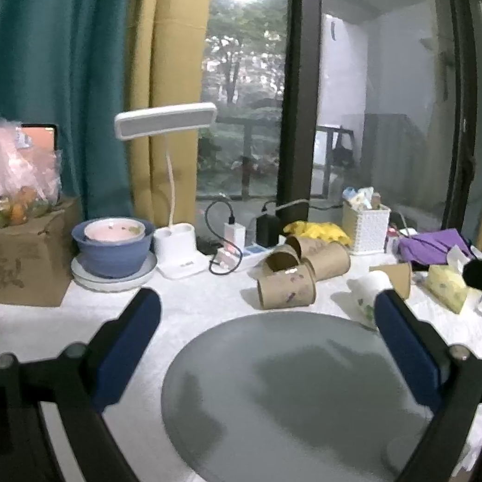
how long the brown paper cup at (286, 288) is?
Answer:
89 millimetres
From the camera's point of view, is the brown paper cup at (286, 288) or the white basket farther away?
Answer:
the white basket
